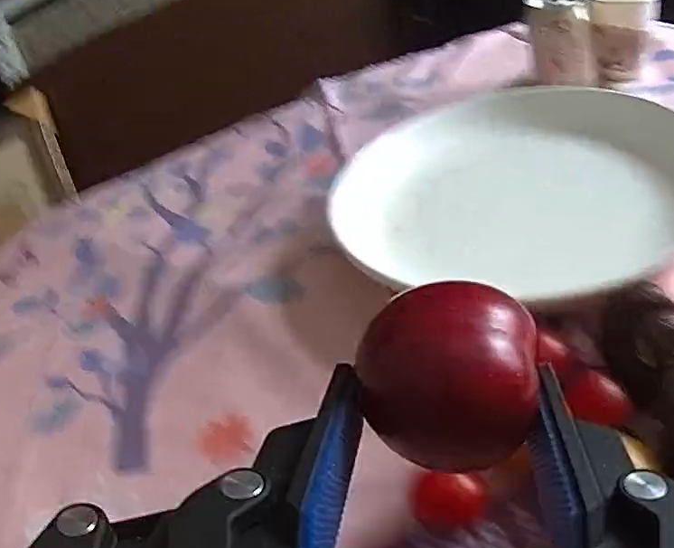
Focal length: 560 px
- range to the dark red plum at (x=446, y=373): 10.3cm
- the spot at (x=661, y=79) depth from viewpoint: 44.2cm
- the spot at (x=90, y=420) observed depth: 32.3cm
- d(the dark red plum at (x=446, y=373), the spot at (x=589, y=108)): 37.1cm
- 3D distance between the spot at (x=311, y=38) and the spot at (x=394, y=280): 100.0cm
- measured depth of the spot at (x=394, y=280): 28.2cm
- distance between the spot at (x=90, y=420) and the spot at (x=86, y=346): 8.1cm
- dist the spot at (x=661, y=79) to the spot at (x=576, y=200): 23.0cm
